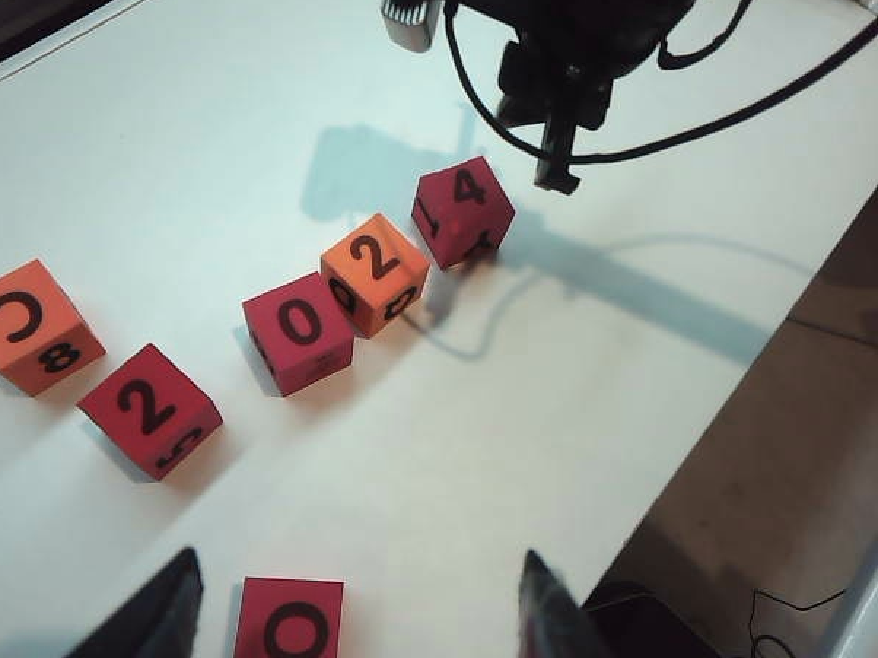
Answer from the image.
hand-cam up/down offset from the gripper axis to the pink O-topped cube (cm) = down 22
the pink O-topped cube observed depth (cm) = 33
sideways move to the pink O-topped cube (cm) = left 6
